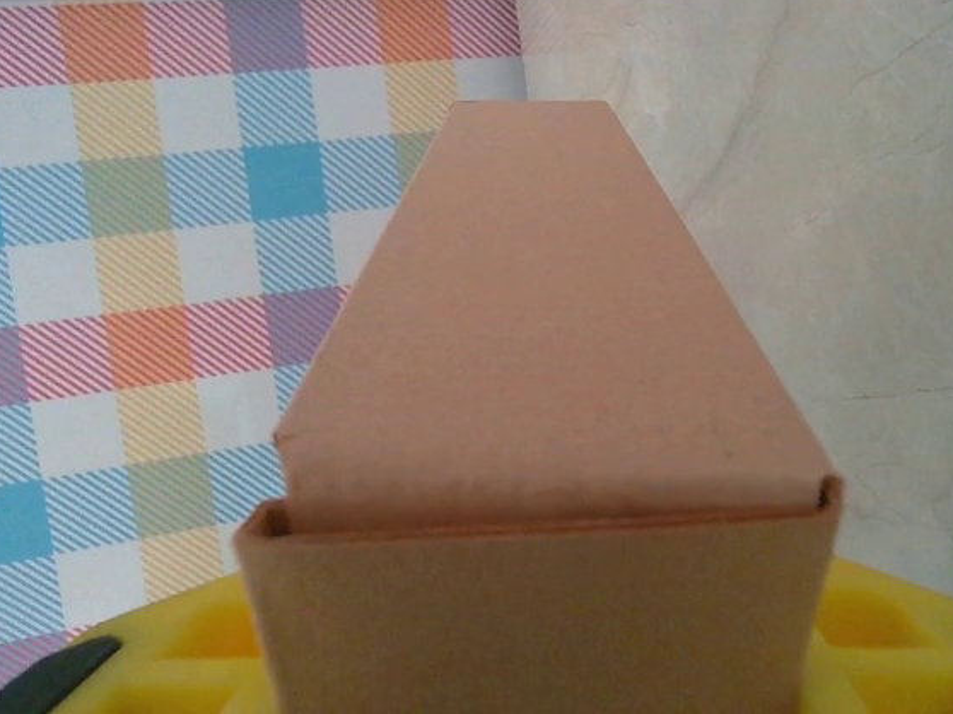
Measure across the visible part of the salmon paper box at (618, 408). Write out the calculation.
Actual size ≈ 4.1 cm
Edges: (291, 408), (795, 408)
Apparent size = 795 - 291 = 504 px
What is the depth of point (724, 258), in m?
0.38
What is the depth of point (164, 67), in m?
0.76
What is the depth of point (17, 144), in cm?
73.1
